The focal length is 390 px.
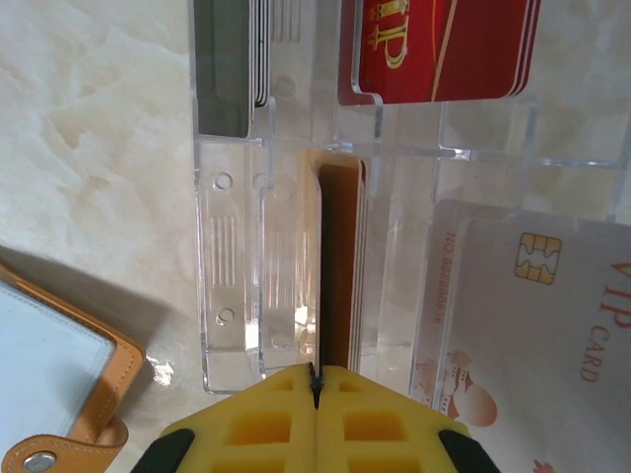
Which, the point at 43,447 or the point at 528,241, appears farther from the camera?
the point at 43,447

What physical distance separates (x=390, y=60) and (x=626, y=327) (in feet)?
0.27

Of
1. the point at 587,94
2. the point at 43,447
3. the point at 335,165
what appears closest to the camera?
the point at 335,165

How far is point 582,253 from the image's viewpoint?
0.09 meters

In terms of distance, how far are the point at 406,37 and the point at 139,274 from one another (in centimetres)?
14.0

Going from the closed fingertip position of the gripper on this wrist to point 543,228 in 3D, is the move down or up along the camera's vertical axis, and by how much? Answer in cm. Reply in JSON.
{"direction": "up", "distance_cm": 3.8}

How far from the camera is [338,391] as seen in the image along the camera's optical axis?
7.8 cm

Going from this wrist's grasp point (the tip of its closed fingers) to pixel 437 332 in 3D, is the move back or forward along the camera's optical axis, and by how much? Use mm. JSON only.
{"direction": "forward", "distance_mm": 18}

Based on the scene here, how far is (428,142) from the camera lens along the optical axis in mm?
172

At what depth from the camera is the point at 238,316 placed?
0.18m

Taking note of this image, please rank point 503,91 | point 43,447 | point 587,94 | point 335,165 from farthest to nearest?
point 587,94 → point 43,447 → point 335,165 → point 503,91

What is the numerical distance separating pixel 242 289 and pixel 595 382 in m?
0.13

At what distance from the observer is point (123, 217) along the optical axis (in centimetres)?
16.2

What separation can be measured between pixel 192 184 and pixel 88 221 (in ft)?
0.15

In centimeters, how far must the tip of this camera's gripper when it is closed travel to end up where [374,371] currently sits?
11.3

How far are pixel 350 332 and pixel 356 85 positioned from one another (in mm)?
68

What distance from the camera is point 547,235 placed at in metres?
0.09

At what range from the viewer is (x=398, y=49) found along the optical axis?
9.6 cm

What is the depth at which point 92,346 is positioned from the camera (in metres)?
0.16

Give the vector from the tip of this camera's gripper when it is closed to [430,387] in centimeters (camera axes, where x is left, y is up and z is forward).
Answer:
(-3.4, -0.9, 2.3)

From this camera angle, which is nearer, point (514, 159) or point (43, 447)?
point (43, 447)

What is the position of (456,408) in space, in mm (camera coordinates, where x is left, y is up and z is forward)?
(-41, -49, 112)

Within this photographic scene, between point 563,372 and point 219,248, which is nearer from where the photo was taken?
point 563,372

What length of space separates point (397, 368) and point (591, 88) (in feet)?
0.53

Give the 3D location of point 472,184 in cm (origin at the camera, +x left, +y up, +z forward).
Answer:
(-7.3, 2.6, 18.0)

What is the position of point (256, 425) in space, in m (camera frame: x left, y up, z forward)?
(0.011, -0.034, 0.071)

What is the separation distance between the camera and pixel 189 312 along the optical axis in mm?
177
